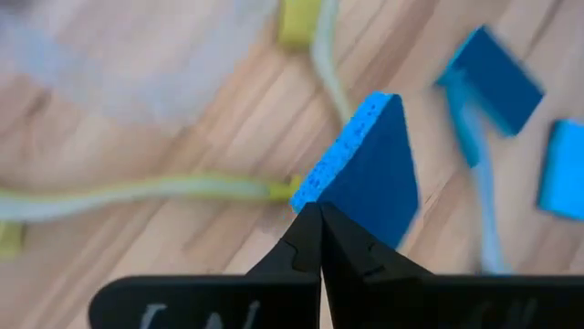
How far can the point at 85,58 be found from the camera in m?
0.22

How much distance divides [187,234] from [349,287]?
0.634ft

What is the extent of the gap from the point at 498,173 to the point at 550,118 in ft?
0.33

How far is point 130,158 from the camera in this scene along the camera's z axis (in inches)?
8.83

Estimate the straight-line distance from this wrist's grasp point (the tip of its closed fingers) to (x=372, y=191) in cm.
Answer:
3.5

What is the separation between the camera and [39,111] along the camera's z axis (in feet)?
0.69

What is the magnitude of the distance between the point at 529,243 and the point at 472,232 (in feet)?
0.26

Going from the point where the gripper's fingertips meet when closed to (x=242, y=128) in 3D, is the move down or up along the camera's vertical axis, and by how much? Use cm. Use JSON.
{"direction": "up", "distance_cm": 5.1}

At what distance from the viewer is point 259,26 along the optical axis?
254mm

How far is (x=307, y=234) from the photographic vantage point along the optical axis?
0.256 feet

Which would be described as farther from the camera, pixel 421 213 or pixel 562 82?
pixel 562 82

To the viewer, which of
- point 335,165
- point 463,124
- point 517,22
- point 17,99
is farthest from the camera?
point 517,22

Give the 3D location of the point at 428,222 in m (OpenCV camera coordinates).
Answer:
(0.131, 0.054, 0.287)

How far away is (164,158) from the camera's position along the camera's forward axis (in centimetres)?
23.0

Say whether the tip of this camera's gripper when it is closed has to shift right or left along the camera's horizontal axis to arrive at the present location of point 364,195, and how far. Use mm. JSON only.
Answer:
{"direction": "right", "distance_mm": 21}

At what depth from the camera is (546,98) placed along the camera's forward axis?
0.33 metres

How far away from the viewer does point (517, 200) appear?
1.037 feet

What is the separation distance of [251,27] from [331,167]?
19.0cm

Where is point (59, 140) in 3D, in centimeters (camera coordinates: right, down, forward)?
(-17.1, -2.0, 21.3)

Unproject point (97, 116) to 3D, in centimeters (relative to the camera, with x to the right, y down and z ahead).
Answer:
(-14.8, -3.8, 22.0)

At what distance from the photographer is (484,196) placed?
288 mm

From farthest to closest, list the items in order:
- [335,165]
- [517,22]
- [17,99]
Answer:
[517,22] > [17,99] > [335,165]

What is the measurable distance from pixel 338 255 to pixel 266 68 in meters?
0.21

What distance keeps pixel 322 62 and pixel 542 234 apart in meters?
0.31

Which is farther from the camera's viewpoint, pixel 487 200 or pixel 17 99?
pixel 487 200

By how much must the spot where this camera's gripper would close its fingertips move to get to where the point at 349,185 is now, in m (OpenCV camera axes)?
(0.012, -0.012, 0.009)
